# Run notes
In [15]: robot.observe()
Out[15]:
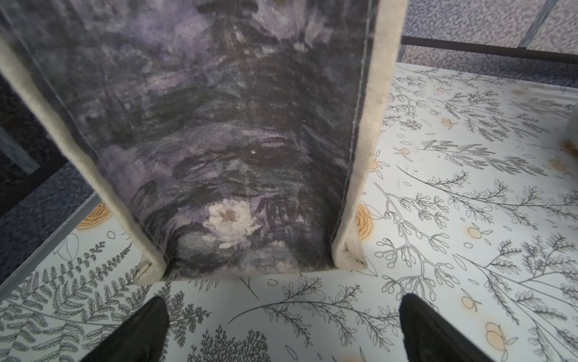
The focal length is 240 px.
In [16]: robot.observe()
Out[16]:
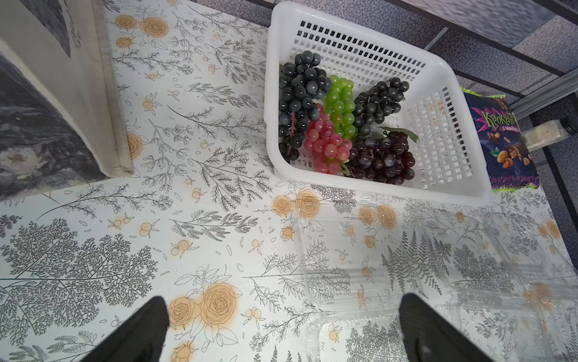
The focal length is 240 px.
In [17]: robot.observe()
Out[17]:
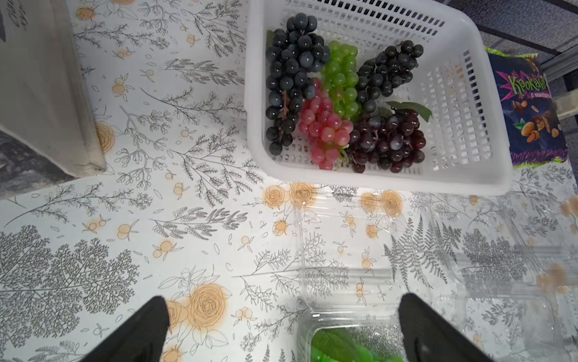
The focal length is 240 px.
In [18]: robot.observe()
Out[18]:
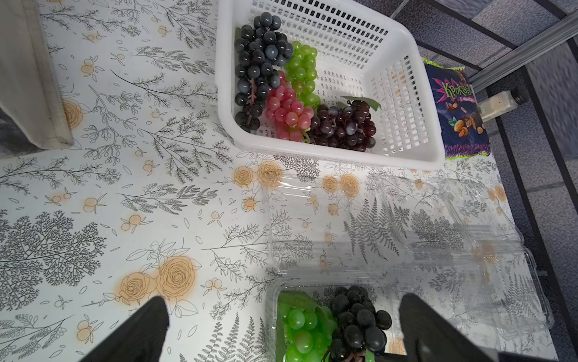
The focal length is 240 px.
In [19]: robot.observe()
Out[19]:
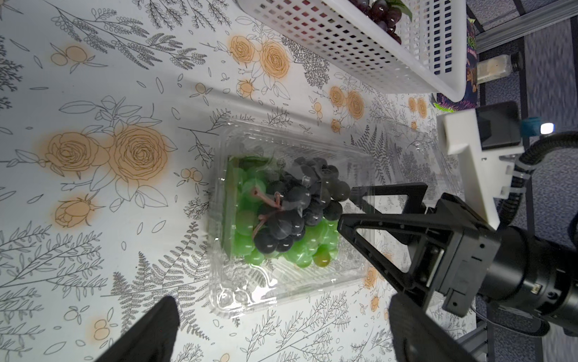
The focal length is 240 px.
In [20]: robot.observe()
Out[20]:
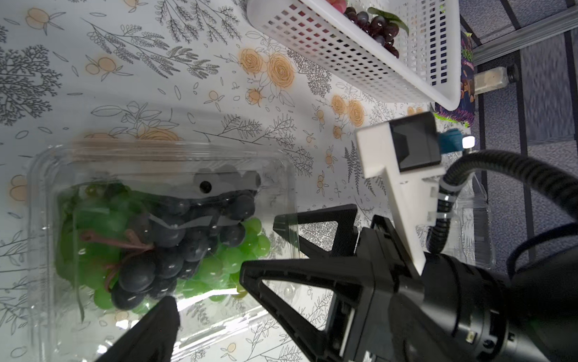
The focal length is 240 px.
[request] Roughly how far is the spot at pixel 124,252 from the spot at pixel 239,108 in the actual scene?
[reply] I'd say 167 mm.
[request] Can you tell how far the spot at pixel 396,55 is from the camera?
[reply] Around 358 mm.
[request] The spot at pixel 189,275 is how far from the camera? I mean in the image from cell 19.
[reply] Roughly 211 mm.
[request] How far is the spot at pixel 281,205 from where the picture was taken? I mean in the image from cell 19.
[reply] Its depth is about 192 mm.
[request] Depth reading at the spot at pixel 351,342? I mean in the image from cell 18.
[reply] The spot at pixel 351,342 sits about 259 mm away.
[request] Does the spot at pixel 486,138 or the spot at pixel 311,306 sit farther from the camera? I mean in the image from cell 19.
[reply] The spot at pixel 311,306 sits farther back.
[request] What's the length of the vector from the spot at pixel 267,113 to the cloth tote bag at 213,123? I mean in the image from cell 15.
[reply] They're about 30 mm apart.
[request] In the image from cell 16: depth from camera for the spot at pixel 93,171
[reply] Looks like 271 mm.
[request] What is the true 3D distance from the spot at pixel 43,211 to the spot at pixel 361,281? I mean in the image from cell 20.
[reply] I get 216 mm.
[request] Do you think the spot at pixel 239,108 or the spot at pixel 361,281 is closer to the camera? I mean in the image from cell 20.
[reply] The spot at pixel 361,281 is closest.
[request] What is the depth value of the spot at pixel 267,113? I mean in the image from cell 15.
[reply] It's roughly 126 mm from the lens.
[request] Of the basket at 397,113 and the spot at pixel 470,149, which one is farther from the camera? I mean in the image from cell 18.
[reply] Probably the spot at pixel 470,149.
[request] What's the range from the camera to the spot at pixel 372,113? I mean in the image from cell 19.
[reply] Depth: 386 mm.
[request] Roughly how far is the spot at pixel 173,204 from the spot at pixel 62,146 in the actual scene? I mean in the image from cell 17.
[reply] roughly 118 mm
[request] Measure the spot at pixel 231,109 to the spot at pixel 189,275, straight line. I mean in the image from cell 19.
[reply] Approximately 150 mm.
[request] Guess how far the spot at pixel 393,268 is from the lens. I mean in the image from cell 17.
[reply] Around 358 mm.
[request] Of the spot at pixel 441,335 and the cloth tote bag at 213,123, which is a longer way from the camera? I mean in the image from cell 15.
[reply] The cloth tote bag at 213,123 is the farther one.
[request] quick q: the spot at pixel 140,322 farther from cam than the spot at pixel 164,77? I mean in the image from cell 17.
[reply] No
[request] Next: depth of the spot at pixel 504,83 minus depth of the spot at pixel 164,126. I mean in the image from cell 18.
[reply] by 384 mm
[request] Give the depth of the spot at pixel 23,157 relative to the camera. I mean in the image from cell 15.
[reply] It's 198 mm away.
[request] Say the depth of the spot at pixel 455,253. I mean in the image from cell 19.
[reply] It's about 168 mm away.
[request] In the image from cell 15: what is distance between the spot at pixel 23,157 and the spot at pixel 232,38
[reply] That's roughly 229 mm.
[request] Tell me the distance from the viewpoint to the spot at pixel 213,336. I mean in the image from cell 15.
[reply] About 149 mm.
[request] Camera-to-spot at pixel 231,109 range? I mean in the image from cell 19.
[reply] Approximately 238 mm.
